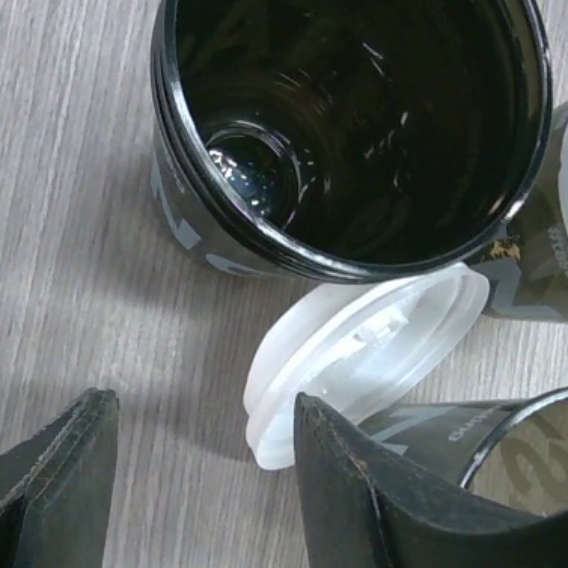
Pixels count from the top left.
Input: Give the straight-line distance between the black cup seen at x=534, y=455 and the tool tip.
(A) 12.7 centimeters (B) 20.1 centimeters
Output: (A) 12.7 centimeters
